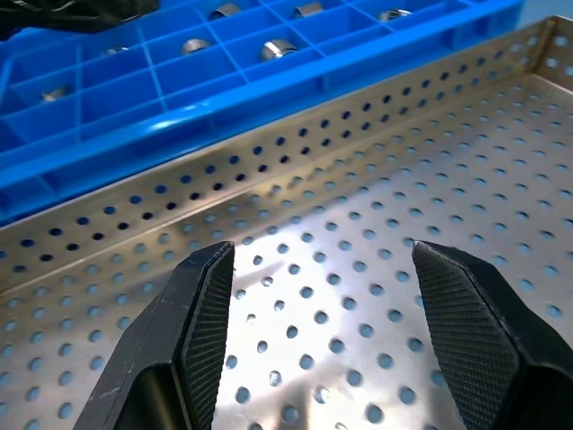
### Where along the depth axis is the surface at (208, 262), counting from the camera?
Options: 34.0 cm | 8.3 cm | 16.8 cm
8.3 cm

### Can you tell me whether the surface at (395, 183) or the surface at (368, 288) is closer to the camera?
Options: the surface at (395, 183) | the surface at (368, 288)
the surface at (368, 288)

### In this picture, how far from the camera is the surface at (40, 51)?
Options: 32.7 cm | 66.7 cm | 136.2 cm
32.7 cm

